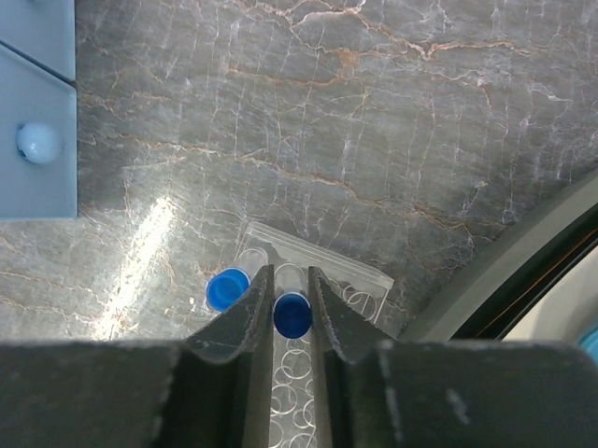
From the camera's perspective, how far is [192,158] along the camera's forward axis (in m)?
0.206

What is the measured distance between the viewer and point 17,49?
0.161 metres

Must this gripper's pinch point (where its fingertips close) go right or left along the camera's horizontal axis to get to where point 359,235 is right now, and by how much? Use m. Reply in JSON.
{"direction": "right", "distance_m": 0.037}

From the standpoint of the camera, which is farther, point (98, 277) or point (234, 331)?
point (98, 277)

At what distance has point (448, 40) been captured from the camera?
0.207m

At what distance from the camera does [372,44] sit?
0.207 m

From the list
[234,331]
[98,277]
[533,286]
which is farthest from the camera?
[98,277]

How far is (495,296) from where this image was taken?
0.194 meters

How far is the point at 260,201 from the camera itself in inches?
8.18

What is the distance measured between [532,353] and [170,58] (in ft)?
0.728

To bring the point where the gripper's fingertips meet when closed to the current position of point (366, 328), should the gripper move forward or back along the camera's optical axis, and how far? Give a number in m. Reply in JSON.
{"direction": "back", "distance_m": 0.065}

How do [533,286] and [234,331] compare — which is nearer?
[234,331]

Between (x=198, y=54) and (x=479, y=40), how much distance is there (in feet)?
0.528

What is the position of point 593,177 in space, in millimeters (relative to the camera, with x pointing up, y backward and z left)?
(20, -151, -123)

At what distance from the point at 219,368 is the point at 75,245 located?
0.659 feet

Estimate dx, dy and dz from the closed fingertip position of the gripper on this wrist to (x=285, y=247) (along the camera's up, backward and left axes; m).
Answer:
(0.008, -0.059, 0.005)

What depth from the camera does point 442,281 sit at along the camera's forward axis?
0.211 metres

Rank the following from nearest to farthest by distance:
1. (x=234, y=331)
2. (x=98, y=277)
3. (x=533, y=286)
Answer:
(x=234, y=331), (x=533, y=286), (x=98, y=277)

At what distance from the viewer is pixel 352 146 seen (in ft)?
0.682

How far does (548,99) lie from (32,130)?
270mm

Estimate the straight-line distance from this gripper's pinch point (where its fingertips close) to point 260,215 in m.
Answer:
0.067

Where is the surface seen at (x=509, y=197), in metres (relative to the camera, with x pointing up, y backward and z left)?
(0.016, -0.210, -0.123)

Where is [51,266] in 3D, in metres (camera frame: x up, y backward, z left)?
(-0.024, -0.206, 0.140)

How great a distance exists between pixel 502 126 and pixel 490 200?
1.70 inches

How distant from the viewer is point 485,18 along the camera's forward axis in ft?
0.681

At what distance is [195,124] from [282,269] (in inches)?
3.76
